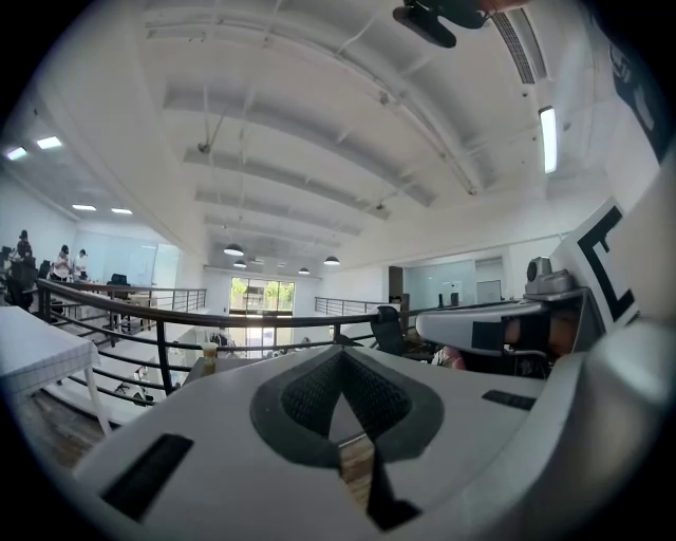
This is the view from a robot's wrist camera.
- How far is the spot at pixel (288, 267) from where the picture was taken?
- Roughly 728.8 cm
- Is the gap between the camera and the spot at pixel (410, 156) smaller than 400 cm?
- Yep
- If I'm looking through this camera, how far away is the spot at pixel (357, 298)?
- Roughly 603.8 cm
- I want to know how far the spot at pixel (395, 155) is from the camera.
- Roughly 256.9 cm
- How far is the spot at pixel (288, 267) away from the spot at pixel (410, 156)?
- Roughly 641.8 cm
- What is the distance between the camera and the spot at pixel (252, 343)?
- Roughly 655.9 cm
